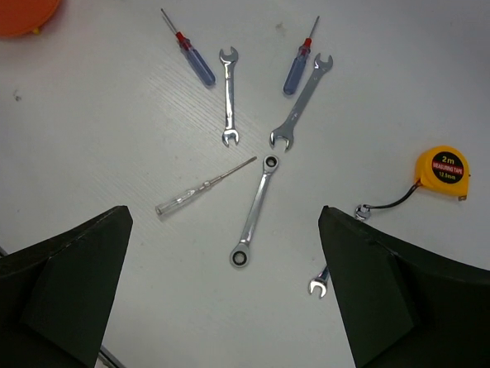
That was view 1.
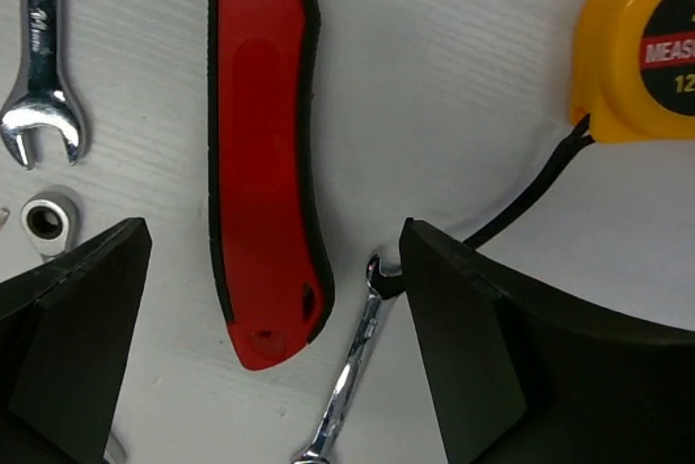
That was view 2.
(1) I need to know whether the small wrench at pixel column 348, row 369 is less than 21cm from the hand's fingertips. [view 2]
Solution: yes
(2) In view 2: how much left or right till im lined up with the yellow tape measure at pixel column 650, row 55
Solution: right: 10.0cm
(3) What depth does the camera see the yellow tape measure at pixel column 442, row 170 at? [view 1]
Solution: approx. 38.0cm
